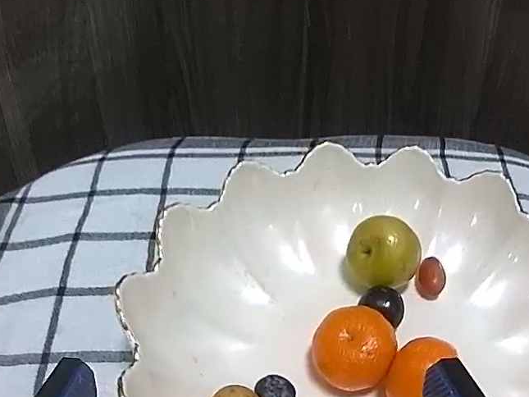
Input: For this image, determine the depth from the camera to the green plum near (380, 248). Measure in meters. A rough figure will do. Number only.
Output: 0.30
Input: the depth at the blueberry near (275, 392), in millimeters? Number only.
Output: 256
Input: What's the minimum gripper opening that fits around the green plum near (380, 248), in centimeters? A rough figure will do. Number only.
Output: 5
